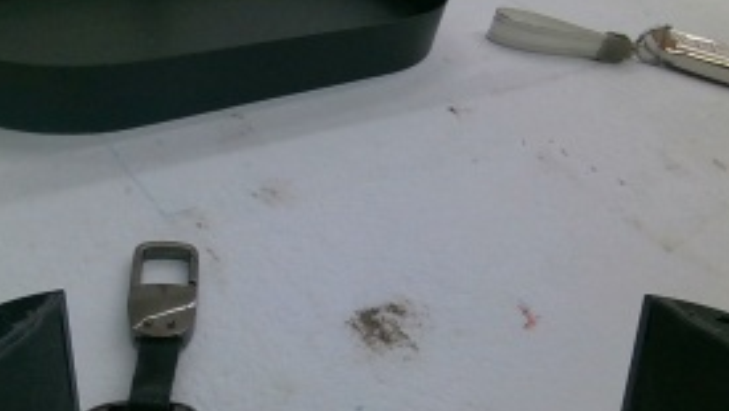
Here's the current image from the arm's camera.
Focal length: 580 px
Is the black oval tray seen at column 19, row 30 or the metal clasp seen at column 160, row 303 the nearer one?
the metal clasp
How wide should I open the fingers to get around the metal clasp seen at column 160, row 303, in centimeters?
2.0 centimeters
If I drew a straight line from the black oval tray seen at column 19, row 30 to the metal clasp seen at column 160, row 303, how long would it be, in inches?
7.8 inches
